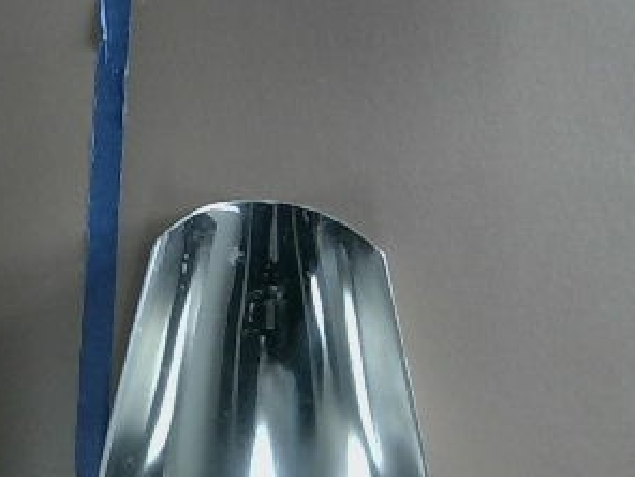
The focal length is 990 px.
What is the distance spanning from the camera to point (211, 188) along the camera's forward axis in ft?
1.039

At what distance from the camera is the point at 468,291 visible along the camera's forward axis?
333 millimetres

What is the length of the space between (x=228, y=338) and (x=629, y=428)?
0.458ft

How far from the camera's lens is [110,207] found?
1.024 feet

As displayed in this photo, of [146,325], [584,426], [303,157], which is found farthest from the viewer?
[584,426]

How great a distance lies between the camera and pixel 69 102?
1.008 ft

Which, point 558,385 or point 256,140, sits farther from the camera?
point 558,385

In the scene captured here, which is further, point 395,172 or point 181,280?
point 395,172

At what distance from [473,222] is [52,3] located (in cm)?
15.3

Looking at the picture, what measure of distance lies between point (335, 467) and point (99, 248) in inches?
3.88

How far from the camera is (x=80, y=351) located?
314 mm

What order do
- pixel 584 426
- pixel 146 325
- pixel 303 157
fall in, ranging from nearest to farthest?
pixel 146 325, pixel 303 157, pixel 584 426

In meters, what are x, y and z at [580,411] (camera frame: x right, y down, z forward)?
(0.085, 0.056, 0.342)

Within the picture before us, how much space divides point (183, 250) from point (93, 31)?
0.076m

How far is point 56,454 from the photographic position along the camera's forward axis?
316 millimetres

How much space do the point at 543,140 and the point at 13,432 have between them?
19.5cm

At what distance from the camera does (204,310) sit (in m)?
0.301

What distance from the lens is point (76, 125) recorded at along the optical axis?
1.011 ft

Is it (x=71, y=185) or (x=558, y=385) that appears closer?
(x=71, y=185)

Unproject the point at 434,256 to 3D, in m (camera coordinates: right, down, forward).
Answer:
(0.038, 0.006, 0.330)

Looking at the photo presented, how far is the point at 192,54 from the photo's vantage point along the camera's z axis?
1.025 ft

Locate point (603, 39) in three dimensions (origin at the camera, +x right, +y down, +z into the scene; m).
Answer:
(0.094, -0.066, 0.334)
